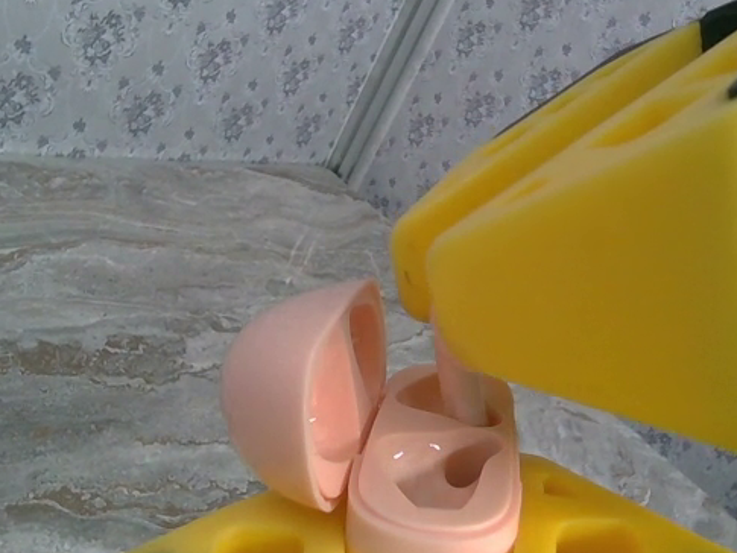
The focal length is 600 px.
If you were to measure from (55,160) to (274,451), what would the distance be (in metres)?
0.523

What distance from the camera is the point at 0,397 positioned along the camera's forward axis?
0.316 m

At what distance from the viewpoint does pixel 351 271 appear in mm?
586

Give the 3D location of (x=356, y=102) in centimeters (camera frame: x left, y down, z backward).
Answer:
(1.5, -23.0, -79.0)

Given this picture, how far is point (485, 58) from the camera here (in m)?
0.706

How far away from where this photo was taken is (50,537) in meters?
0.273

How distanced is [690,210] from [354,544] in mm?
46

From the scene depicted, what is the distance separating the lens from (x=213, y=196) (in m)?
0.581

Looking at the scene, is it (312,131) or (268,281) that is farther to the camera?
(312,131)

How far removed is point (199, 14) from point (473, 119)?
13.29 inches

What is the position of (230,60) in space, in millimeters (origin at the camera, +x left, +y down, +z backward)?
(138, -217, -604)

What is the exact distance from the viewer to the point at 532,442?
493 mm

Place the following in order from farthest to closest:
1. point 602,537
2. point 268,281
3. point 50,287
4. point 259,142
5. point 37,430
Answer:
point 259,142 → point 268,281 → point 50,287 → point 37,430 → point 602,537

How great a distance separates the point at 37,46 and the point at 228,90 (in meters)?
0.192

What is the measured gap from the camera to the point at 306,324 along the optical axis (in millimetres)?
67

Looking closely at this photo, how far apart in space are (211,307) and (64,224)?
0.123m

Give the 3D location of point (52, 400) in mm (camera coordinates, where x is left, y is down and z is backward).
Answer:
(168, 66, -327)

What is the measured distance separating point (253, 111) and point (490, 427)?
0.644 metres

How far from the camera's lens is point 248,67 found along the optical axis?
62.8 centimetres

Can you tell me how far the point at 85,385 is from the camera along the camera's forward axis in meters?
0.344

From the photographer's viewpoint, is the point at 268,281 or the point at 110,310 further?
the point at 268,281

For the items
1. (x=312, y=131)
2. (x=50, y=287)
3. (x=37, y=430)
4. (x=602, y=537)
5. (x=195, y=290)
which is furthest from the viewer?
(x=312, y=131)

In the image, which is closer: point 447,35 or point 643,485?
point 643,485
